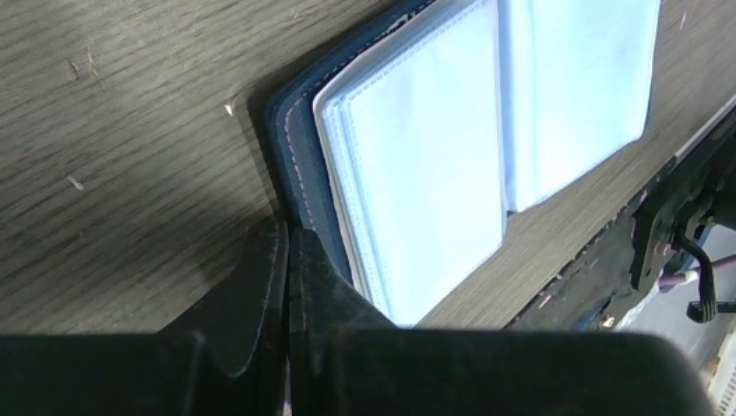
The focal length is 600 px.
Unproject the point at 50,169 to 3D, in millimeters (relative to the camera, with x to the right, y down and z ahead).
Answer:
(-56, -7, 101)

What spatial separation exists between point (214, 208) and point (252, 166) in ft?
0.04

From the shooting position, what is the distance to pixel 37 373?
3.2cm

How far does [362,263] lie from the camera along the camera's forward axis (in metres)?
0.16

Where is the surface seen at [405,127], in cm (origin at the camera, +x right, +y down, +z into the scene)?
(0.9, -2.0, 15.0)

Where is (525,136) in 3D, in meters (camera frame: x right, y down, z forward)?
(0.048, -0.023, 0.192)

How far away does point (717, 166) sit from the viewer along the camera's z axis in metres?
0.40

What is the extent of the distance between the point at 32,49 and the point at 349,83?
0.07 meters

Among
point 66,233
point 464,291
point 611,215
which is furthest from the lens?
point 611,215

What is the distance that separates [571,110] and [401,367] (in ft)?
0.61

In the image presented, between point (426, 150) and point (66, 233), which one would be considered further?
point (426, 150)

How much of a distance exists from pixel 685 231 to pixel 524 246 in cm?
18.4

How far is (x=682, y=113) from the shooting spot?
0.35m

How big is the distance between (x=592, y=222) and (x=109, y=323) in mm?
254

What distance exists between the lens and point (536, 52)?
177mm

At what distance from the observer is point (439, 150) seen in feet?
0.54

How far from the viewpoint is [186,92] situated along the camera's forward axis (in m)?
0.12

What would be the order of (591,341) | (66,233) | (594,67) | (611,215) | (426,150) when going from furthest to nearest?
(611,215), (594,67), (426,150), (66,233), (591,341)

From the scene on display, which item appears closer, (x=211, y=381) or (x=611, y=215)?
(x=211, y=381)

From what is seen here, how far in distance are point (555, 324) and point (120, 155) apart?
0.922 ft

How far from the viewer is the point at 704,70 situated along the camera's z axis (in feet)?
1.14

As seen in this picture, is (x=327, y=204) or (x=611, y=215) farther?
(x=611, y=215)

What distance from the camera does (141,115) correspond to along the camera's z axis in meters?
0.11
